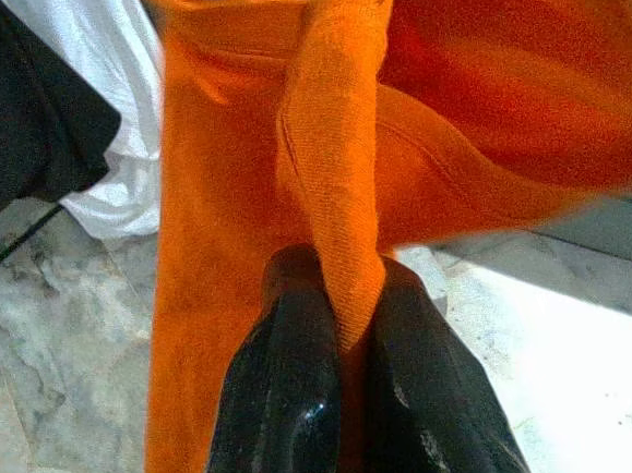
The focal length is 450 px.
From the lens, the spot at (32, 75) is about 56 centimeters away.
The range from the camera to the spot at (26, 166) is 60 centimeters.
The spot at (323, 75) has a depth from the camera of 8 centimeters.
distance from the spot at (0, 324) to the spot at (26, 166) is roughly 55 centimeters
